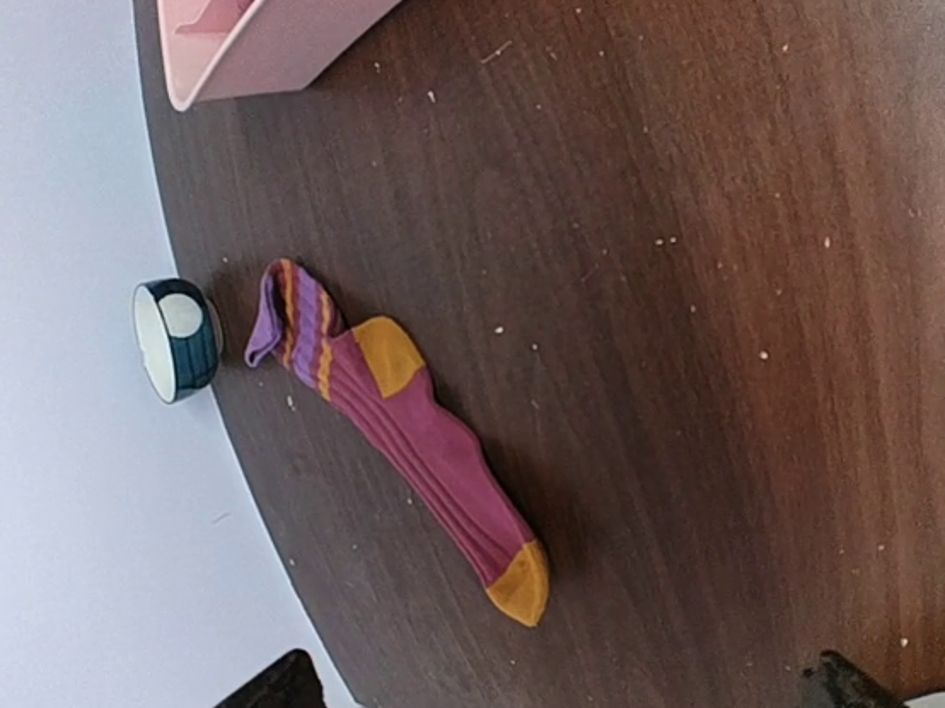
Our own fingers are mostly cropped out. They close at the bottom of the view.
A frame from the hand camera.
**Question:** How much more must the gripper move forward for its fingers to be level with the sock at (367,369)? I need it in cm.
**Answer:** 23.8 centimeters

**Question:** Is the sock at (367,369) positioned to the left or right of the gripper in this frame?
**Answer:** Left

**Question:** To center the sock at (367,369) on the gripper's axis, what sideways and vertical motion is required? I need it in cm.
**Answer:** Left 11.4 centimeters, then down 3.2 centimeters

